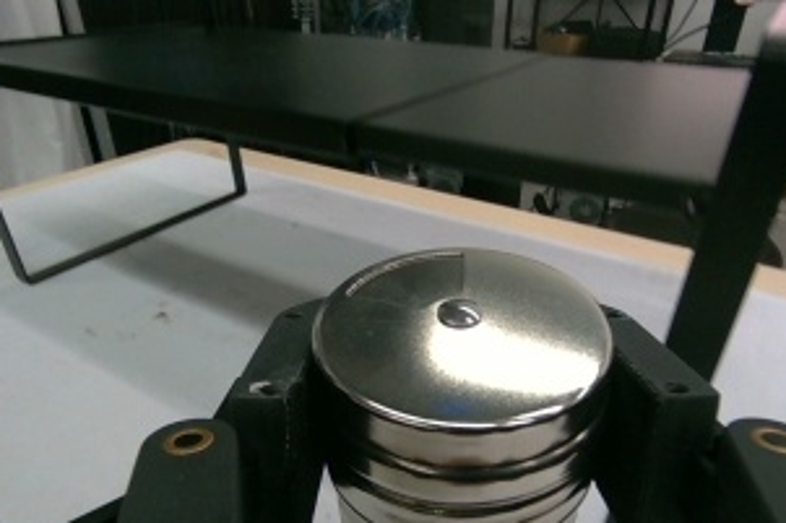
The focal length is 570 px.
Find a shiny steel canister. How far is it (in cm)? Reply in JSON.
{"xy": [461, 334], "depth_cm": 7.8}
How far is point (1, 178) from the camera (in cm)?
159.5
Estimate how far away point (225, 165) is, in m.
0.618
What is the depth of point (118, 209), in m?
0.514
